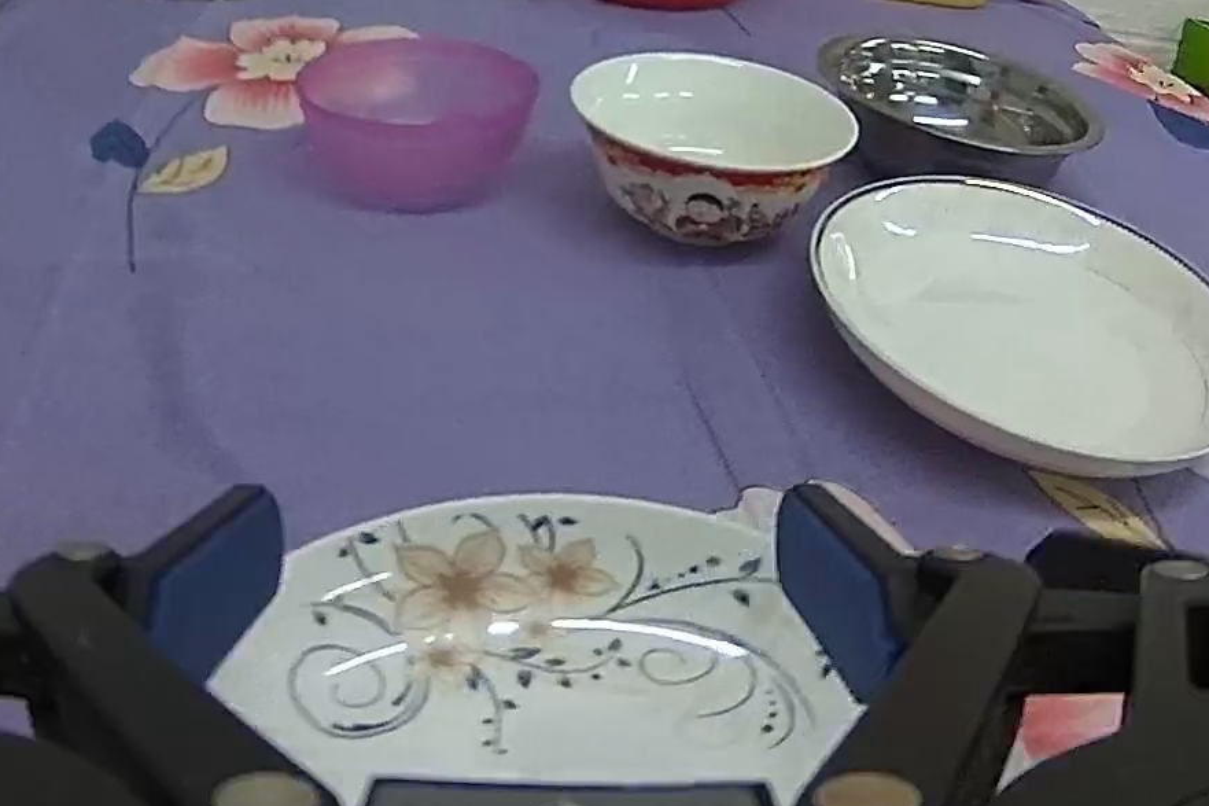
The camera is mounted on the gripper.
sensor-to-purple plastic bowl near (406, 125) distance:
37.7cm
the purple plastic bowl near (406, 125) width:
8.6cm
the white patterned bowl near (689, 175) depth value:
35.8cm
